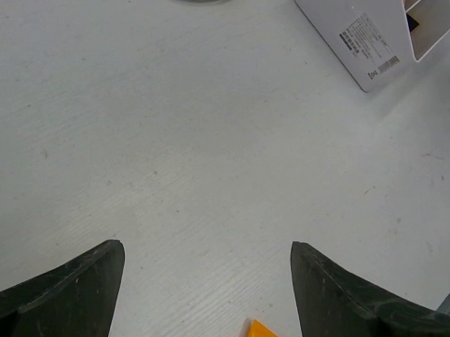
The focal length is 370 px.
how far ahead along the gripper direction is the white four-compartment tray near column 365, row 47
Use a full sentence.
Counting only the direction the gripper points, the white four-compartment tray near column 365, row 47 is ahead of the jaw tips by 12.0 inches.
Give the lateral move that would center the gripper on the white four-compartment tray near column 365, row 47. Use a full sentence.
Laterally, the white four-compartment tray near column 365, row 47 lies away from the gripper tips by 6.4 inches right.
